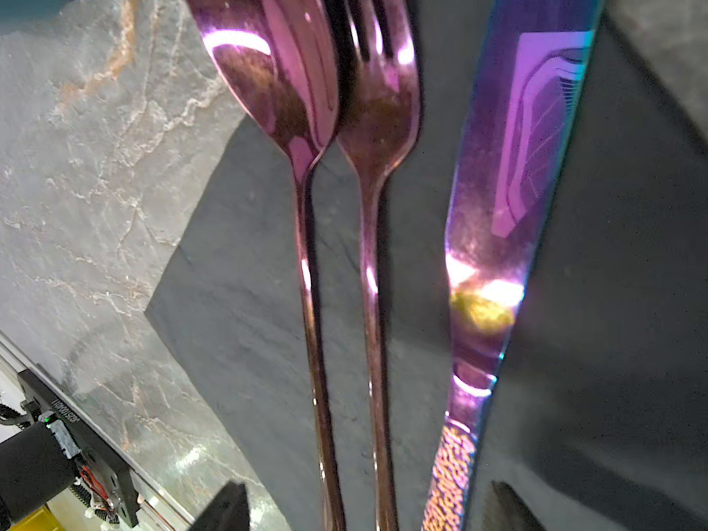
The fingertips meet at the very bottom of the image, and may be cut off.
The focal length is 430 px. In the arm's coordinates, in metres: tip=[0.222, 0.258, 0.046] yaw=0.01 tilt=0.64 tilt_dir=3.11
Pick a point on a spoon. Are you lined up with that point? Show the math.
Spoon: pixel (262, 25)
Going straight down, the gripper lands at: (429, 414)
Gap right in the picture ≈ -0.037 m
Gap up in the picture ≈ 0.089 m
Picture right, in the arm's axes = (cos(yaw), sin(yaw)) = (cos(0.01), sin(0.01)) = (1.000, 0.010)
Picture up, in the arm's axes = (-sin(yaw), cos(yaw)) = (-0.010, 1.000)
Move = gap right * picture right + gap up * picture up = -0.037 * (1.000, 0.010) + 0.089 * (-0.010, 1.000) = (-0.038, 0.089) m
Goal = tip + move = (0.222, 0.258) + (-0.038, 0.089) = (0.184, 0.347) m
Length of the move = sqrt((-0.038)^2 + 0.089^2) = 0.097 m
Lined up (within 0.02 m)? 0.097 >= 0.02, so no
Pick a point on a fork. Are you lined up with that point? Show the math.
Fork: pixel (376, 91)
Going straight down, the gripper lands at: (429, 414)
Gap right in the picture ≈ -0.016 m
Gap up in the picture ≈ 0.077 m
Picture right, in the arm's axes = (cos(yaw), sin(yaw)) = (cos(0.01), sin(0.01)) = (1.000, 0.010)
Picture up, in the arm's axes = (-sin(yaw), cos(yaw)) = (-0.010, 1.000)
Move = gap right * picture right + gap up * picture up = -0.016 * (1.000, 0.010) + 0.077 * (-0.010, 1.000) = (-0.017, 0.077) m
Goal = tip + move = (0.222, 0.258) + (-0.017, 0.077) = (0.205, 0.335) m
Length of the move = sqrt((-0.017)^2 + 0.077^2) = 0.079 m
Lined up (within 0.02 m)? 0.079 >= 0.02, so no
